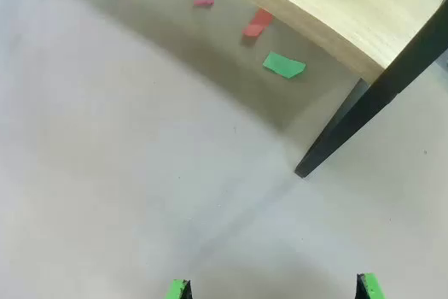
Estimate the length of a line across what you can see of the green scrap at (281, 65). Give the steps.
Real span ~ 3.8 cm
Endpoints: (264, 59), (301, 73)
Apparent span = sqrt((301 - 264)**2 + (73 - 59)**2) = 40 px
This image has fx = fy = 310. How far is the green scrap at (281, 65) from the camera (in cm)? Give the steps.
Depth = focal length * real span / apparent span = 310 * 3.8 / 40 = 29.4 cm
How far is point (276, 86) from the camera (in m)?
0.28
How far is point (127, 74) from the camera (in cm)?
26.7
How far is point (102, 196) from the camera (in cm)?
24.7
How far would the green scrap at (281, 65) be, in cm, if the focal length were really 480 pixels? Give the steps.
Depth = focal length * real span / apparent span = 480 * 3.8 / 40 = 45.6 cm
